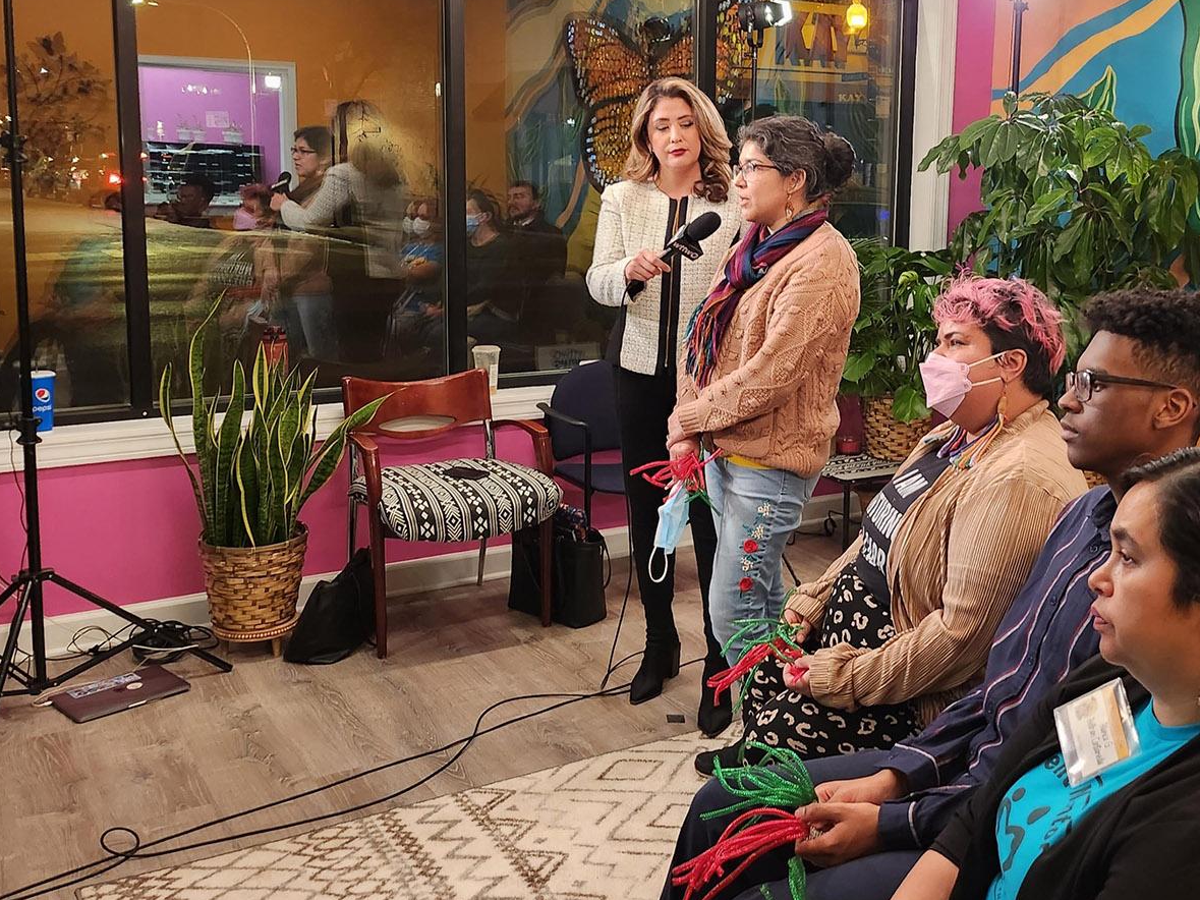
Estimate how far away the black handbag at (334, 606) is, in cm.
402.3
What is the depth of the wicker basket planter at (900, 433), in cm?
529.3
